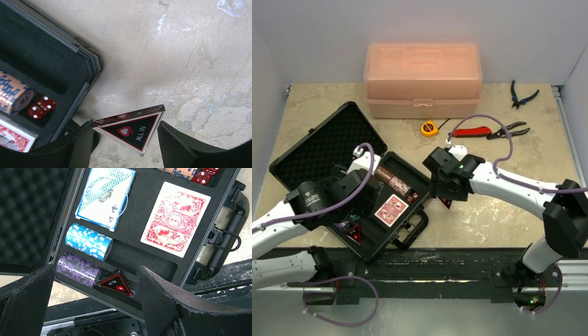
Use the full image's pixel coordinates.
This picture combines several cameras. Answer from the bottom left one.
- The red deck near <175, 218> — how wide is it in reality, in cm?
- For the red deck near <175, 218>, the width is 6.4 cm.
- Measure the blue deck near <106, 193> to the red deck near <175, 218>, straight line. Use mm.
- The 3D distance between the blue deck near <106, 193> and the red deck near <175, 218> comes to 103 mm.
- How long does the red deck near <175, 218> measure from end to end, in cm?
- Lengthwise, the red deck near <175, 218> comes in at around 9.0 cm.
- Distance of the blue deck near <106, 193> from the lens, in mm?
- The blue deck near <106, 193> sits 257 mm from the camera.
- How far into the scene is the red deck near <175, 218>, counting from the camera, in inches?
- The red deck near <175, 218> appears at a camera distance of 9.5 in.
